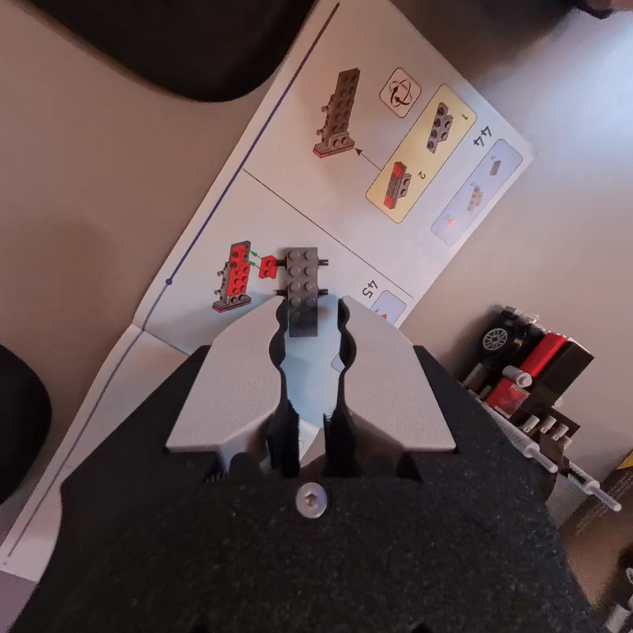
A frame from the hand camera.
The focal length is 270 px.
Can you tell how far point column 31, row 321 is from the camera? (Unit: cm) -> 14.0
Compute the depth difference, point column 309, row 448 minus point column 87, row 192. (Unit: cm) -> 4.6
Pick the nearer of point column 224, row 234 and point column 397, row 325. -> point column 224, row 234
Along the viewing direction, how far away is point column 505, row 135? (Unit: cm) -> 13.8
